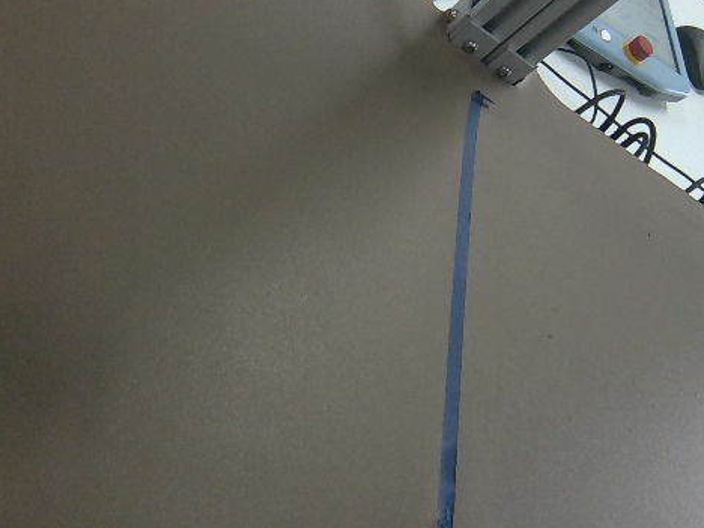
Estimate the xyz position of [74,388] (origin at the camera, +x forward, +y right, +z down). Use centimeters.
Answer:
(25.6, -10.2, 4.6)

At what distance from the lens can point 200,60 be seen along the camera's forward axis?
352 mm

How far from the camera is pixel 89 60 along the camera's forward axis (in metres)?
0.315

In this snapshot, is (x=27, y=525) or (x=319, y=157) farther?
(x=319, y=157)

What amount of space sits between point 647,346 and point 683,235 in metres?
0.144

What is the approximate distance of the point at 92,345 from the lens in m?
0.266

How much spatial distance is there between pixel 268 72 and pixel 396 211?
0.336ft

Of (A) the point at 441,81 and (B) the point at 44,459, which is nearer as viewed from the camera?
(B) the point at 44,459

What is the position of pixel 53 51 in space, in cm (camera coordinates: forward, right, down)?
(30.6, -13.1, -9.3)

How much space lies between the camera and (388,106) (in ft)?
1.396

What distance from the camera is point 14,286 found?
0.259 meters

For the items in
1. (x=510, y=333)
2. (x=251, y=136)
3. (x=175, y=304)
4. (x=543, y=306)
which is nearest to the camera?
(x=175, y=304)

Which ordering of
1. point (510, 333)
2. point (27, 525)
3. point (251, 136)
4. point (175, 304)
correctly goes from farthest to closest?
point (510, 333) → point (251, 136) → point (175, 304) → point (27, 525)

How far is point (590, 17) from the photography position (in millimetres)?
450

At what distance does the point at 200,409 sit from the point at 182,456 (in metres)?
0.019

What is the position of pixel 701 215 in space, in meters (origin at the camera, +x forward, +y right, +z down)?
(0.616, 0.307, -0.042)

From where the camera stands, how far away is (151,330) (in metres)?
0.280

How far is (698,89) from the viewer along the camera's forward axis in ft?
3.309

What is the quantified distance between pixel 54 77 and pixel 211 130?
0.238 ft

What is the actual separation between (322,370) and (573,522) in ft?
0.559

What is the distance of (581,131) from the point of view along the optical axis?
55.0 cm

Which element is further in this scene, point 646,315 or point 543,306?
point 646,315

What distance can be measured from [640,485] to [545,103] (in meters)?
0.279
